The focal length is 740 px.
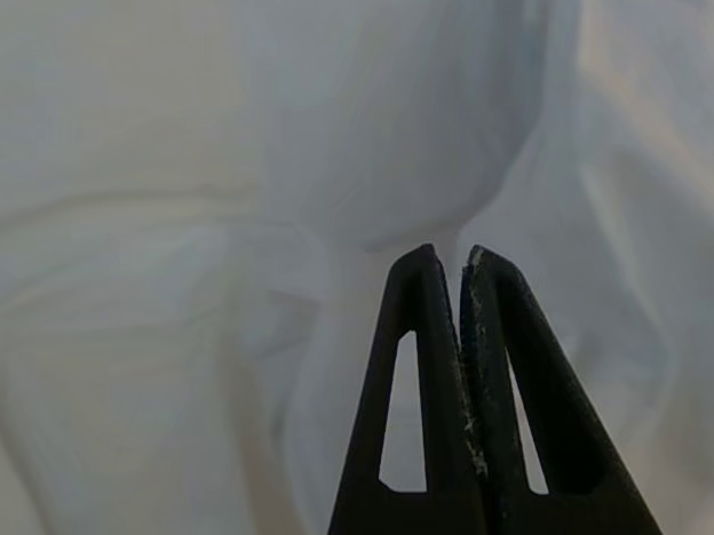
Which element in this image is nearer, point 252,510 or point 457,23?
point 252,510

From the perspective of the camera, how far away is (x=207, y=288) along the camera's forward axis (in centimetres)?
27.5

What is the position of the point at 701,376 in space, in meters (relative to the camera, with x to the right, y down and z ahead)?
(0.078, 0.025, 0.161)

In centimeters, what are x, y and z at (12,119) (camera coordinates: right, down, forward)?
(-12.8, -5.5, 28.6)

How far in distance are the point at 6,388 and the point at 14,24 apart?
0.148 metres

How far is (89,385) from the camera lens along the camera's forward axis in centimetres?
24.3

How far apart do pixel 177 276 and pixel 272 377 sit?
0.052m

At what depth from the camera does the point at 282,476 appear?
247mm

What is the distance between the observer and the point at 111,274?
268 mm

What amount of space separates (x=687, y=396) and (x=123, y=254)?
19.8cm

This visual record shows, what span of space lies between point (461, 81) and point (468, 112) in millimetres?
16

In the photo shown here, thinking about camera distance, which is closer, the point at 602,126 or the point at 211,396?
the point at 602,126

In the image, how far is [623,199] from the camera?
17.6cm

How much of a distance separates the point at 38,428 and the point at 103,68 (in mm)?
148

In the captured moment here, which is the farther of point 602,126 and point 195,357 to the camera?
point 195,357

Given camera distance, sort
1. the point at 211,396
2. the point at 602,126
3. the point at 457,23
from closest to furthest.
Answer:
the point at 602,126 < the point at 211,396 < the point at 457,23

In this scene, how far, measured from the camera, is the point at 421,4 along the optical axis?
35.8 cm

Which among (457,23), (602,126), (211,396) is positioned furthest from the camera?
(457,23)

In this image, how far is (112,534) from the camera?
0.760ft

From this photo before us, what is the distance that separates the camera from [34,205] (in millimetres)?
274

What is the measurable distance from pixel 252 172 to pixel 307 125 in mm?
34

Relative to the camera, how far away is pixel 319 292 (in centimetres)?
28.2

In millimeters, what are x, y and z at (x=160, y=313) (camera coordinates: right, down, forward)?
(-69, 16, 264)
